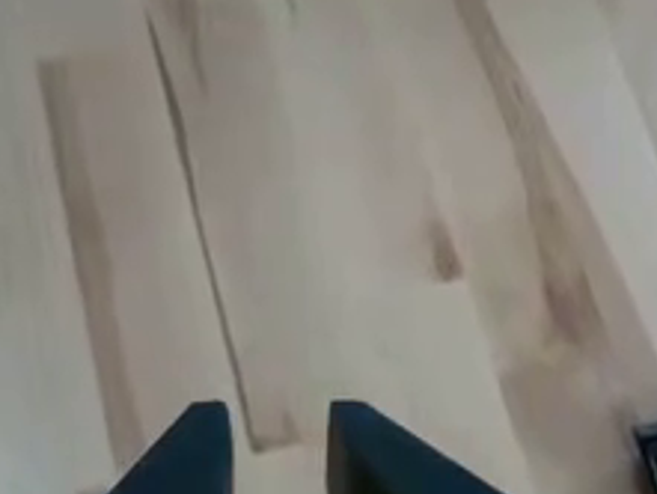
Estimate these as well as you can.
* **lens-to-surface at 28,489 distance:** 11.4 inches
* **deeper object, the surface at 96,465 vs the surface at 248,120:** the surface at 248,120
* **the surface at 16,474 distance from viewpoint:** 11.4 inches
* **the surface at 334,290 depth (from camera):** 13.2 inches
